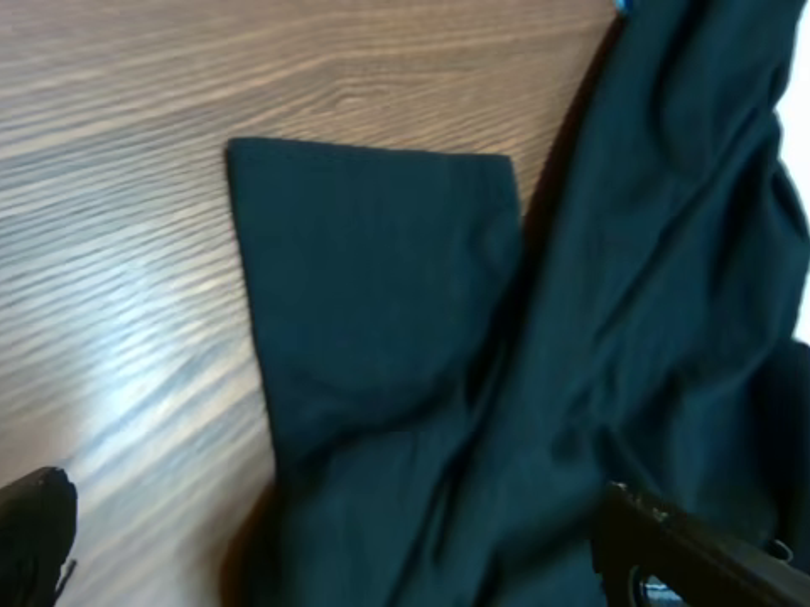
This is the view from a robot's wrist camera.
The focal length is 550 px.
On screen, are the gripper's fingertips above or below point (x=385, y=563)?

above

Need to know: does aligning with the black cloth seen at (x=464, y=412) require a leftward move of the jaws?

nope

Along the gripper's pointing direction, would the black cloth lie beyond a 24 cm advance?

nope

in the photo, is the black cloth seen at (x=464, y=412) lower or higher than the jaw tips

higher

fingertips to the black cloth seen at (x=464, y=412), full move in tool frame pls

6.3 cm right, 9.5 cm down, 15.0 cm forward

